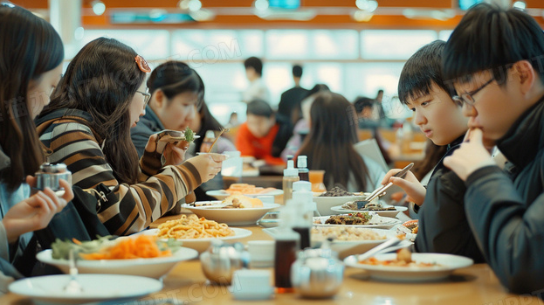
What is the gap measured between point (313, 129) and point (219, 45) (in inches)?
440

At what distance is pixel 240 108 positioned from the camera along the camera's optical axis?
15.2 meters

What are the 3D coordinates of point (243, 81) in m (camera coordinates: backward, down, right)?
(-15.14, -1.68, -0.69)

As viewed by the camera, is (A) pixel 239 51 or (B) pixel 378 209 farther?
(A) pixel 239 51

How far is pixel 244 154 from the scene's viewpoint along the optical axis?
7.17m

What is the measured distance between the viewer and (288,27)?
1452 centimetres

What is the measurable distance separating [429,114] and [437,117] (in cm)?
3

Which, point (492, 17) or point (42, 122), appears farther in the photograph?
point (42, 122)

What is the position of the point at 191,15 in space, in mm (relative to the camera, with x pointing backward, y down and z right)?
(-13975, -3009, -1762)

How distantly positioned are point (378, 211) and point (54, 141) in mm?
1207

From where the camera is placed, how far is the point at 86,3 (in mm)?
13844

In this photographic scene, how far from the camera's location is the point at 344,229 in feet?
5.68

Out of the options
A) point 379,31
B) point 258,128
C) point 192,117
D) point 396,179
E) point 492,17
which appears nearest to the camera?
point 492,17

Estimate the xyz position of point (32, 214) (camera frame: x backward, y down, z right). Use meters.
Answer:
(-1.56, 0.15, -0.58)

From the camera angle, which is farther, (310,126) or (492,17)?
(310,126)

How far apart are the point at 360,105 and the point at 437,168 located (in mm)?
6032

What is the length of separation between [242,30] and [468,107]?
13.3 meters

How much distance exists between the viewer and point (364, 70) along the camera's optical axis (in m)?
15.0

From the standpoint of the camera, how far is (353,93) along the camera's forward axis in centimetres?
1501

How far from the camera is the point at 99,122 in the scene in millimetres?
2397

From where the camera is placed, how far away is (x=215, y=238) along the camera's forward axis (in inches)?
66.3

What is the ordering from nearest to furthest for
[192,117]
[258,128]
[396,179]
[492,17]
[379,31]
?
[492,17]
[396,179]
[192,117]
[258,128]
[379,31]

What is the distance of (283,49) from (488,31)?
44.2 ft
